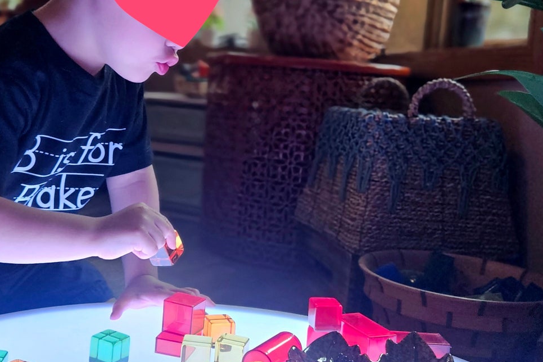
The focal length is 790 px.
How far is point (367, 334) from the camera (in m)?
0.719
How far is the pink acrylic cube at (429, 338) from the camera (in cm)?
70.0
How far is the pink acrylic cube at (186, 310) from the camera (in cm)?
72.8
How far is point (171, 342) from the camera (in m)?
0.708
